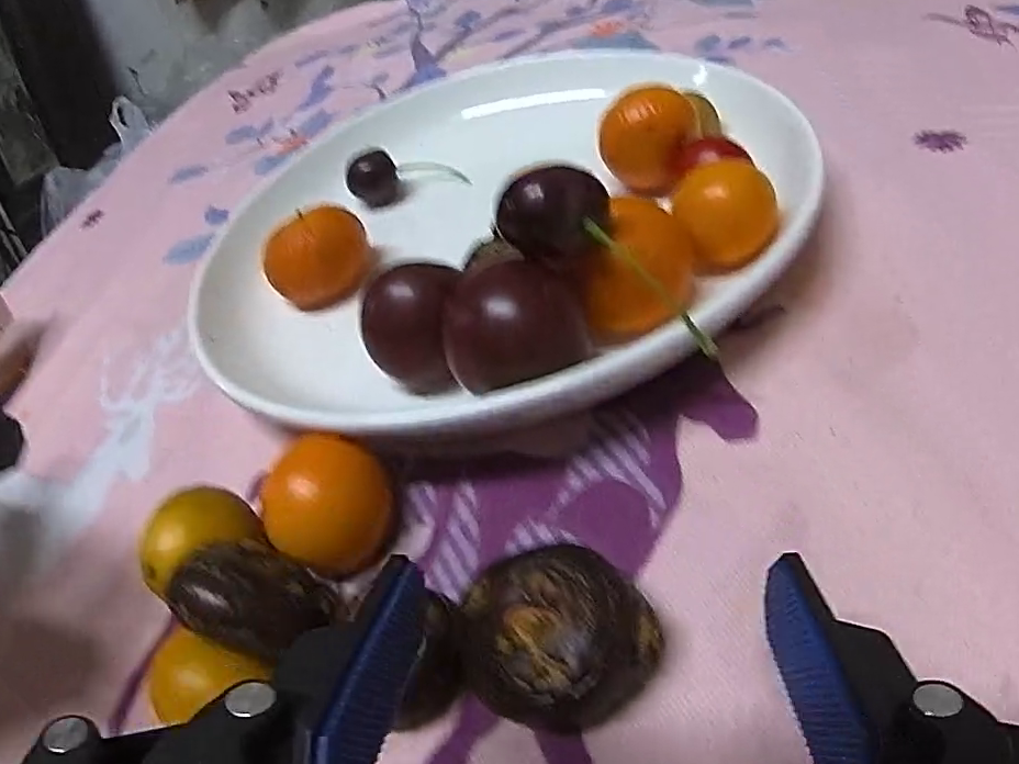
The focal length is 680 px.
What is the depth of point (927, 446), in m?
0.167
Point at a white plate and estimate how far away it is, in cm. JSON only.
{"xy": [497, 121], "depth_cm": 33.1}
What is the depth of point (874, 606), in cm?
14.3
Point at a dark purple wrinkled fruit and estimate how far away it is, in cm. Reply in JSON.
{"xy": [511, 324], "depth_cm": 17.0}
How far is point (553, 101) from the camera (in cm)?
32.9
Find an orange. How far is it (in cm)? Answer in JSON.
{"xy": [327, 492], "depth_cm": 16.7}
